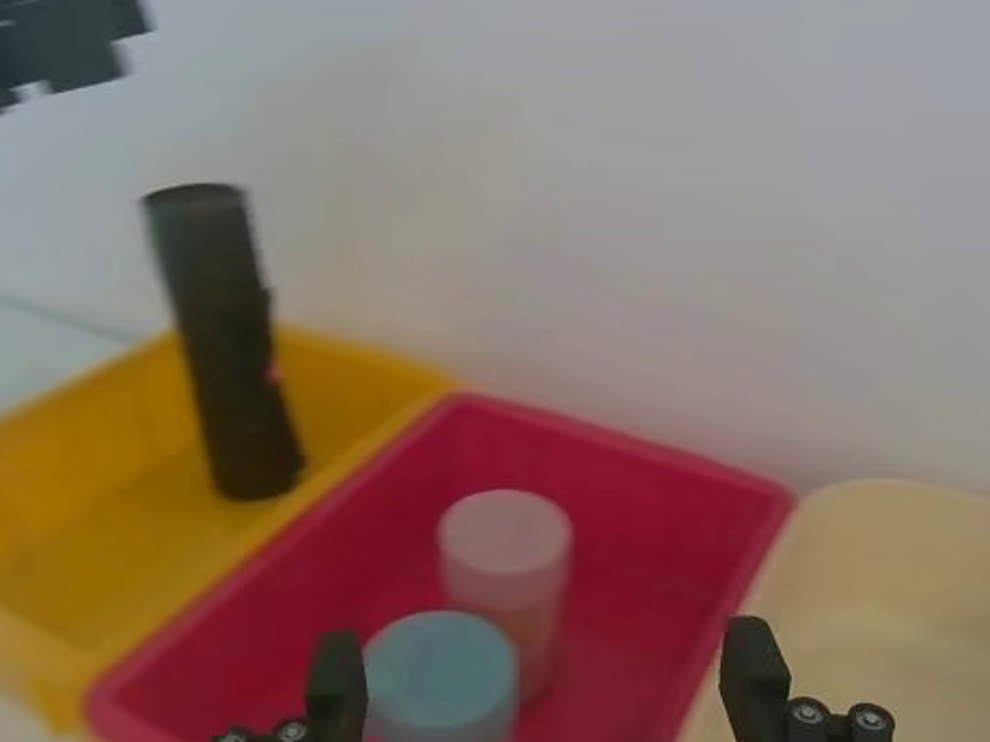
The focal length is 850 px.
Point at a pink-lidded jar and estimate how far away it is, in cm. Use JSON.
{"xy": [501, 538], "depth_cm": 32.1}
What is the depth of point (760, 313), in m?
0.396
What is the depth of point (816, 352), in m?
0.393
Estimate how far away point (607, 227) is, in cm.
41.0
